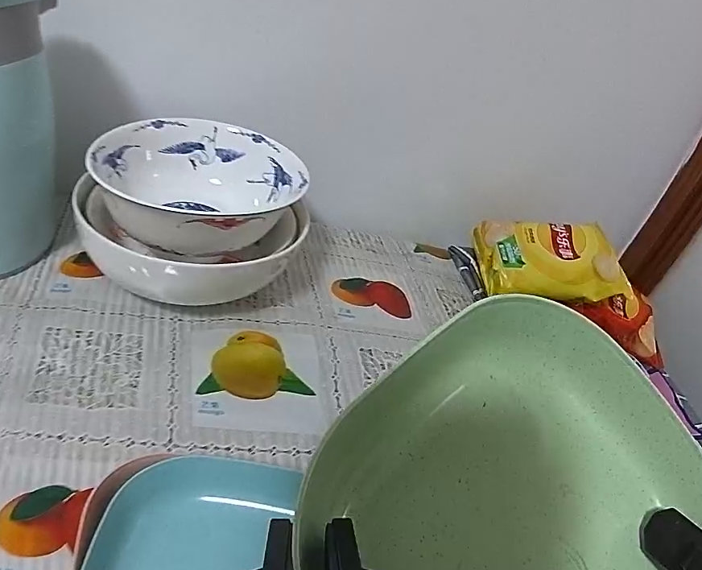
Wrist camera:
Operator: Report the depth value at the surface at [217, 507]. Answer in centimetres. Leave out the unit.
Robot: 24.7
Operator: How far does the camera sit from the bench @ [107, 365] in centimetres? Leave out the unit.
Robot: 31.1
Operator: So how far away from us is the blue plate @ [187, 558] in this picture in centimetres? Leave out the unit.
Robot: 22.2
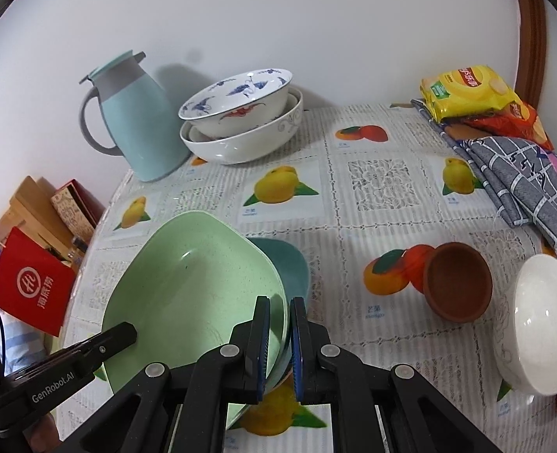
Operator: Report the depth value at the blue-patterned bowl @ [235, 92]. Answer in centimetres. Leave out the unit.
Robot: 38.5
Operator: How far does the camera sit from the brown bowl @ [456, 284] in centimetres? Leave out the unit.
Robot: 16.0
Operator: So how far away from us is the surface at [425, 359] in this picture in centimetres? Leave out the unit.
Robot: 14.7
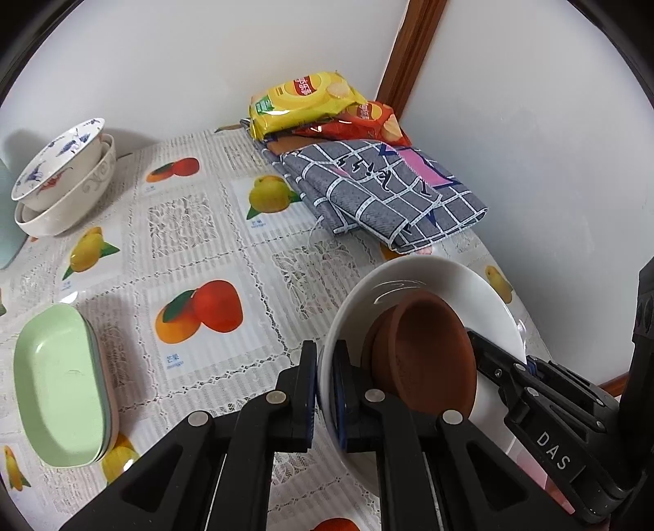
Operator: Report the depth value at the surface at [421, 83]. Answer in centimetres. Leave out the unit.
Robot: 41.0
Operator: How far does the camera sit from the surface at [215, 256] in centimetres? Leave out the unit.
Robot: 23.8
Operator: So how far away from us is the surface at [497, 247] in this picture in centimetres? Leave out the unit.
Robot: 42.9
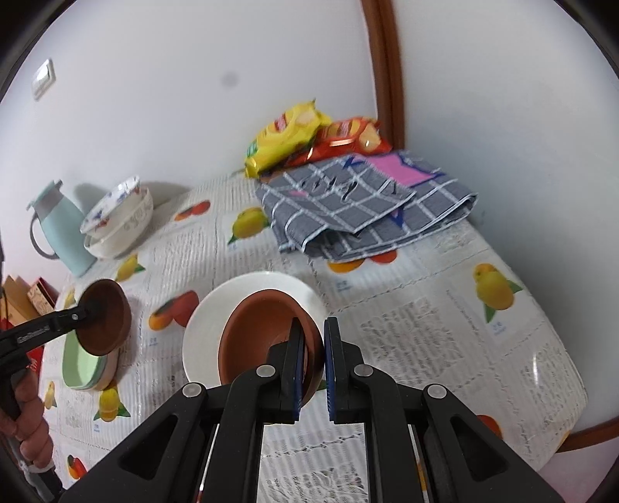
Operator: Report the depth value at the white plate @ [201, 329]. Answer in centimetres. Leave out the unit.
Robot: 18.4
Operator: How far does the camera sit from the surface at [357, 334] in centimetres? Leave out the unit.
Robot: 21.3
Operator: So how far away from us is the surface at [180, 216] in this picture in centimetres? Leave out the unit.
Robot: 41.5
